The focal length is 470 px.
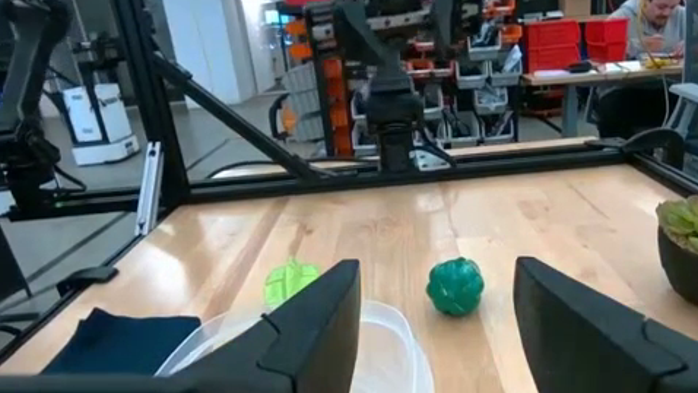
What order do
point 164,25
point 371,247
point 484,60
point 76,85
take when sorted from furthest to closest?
point 164,25, point 76,85, point 484,60, point 371,247

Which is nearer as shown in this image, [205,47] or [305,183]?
[305,183]

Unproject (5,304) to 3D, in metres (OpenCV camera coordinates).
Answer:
(-1.508, 0.477, 2.207)

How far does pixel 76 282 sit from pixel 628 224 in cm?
62.5

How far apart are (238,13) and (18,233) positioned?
2947 millimetres

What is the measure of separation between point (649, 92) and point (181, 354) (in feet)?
8.77

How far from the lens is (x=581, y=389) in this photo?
7.1 cm

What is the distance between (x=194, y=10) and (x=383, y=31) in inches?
195.79

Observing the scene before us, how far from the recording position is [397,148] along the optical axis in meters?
0.74

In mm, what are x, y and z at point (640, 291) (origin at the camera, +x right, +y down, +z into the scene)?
(257, 84, 393)

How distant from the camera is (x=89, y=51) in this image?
12.913 feet

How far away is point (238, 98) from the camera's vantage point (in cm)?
503.9

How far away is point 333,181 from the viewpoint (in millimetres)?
745

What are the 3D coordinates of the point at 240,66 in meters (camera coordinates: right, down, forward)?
(-1.110, -1.344, 4.995)

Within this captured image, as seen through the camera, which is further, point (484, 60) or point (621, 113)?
point (621, 113)

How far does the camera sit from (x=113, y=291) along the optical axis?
1.729 feet

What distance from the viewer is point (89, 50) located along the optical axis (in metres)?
3.89

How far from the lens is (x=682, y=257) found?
34.8cm

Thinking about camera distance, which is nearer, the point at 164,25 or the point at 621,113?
the point at 621,113

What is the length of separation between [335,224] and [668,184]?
448mm

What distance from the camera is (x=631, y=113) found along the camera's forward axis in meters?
2.34

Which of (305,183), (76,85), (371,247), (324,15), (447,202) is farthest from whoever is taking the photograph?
(76,85)

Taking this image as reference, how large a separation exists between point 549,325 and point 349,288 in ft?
0.12
